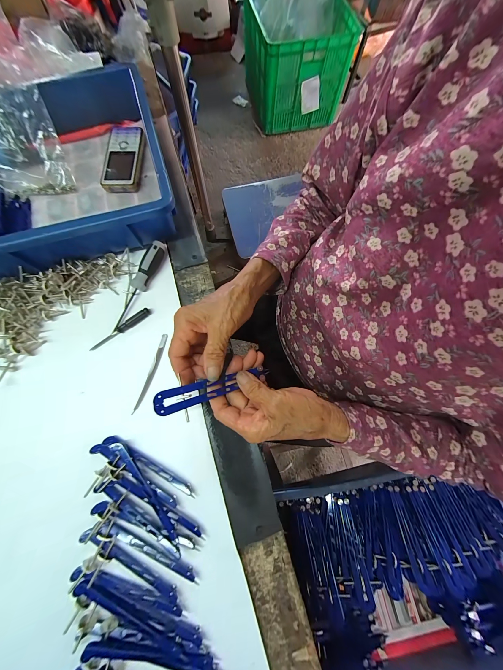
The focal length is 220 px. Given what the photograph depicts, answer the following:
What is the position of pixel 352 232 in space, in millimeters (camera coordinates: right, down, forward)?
(95, -97, 207)

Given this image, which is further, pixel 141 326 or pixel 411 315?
pixel 141 326

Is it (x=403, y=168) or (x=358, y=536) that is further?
(x=358, y=536)

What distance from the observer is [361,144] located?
0.639 ft

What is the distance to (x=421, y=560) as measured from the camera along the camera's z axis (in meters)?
0.316

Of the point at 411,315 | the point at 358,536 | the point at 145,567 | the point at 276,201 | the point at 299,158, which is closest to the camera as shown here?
the point at 411,315

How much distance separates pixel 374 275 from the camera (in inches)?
7.55

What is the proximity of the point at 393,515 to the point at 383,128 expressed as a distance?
0.499 metres

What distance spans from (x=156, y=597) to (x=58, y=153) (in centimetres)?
63.1

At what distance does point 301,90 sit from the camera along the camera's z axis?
1.159 meters

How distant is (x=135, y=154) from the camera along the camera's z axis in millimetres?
369

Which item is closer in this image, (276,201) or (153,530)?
(153,530)

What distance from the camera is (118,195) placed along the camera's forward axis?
36.4cm

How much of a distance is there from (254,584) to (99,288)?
0.415m

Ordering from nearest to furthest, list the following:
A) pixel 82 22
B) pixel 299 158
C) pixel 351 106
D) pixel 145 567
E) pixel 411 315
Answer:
pixel 411 315
pixel 351 106
pixel 145 567
pixel 82 22
pixel 299 158

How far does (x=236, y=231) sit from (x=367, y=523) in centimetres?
104.5

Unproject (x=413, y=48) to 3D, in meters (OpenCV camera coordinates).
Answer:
(0.101, -0.179, 0.137)

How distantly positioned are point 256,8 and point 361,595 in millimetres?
2308

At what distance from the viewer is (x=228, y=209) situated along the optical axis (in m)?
1.033

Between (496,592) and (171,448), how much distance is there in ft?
1.974

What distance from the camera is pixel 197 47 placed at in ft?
5.575

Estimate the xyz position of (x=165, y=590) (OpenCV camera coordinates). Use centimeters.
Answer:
(-8.9, 26.5, 22.8)

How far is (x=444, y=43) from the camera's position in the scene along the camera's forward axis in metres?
0.130
